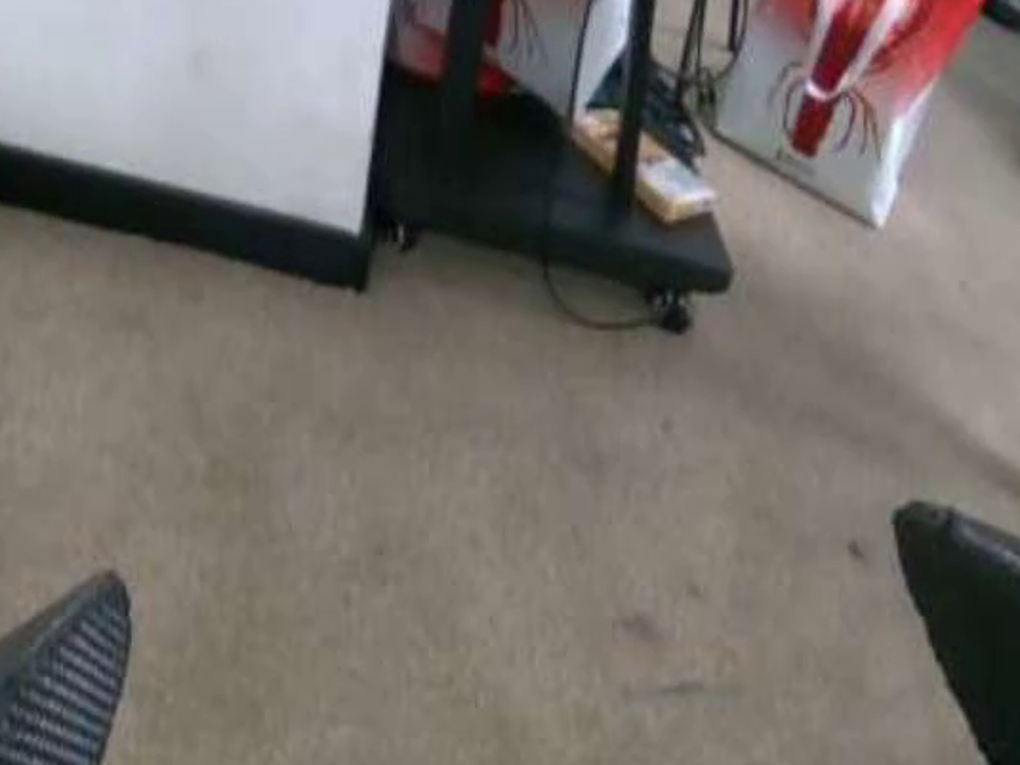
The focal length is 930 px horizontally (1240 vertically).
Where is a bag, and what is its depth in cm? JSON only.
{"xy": [870, 4], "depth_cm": 130.8}
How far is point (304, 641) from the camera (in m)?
0.68
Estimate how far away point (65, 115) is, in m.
0.89
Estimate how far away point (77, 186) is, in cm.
91.9
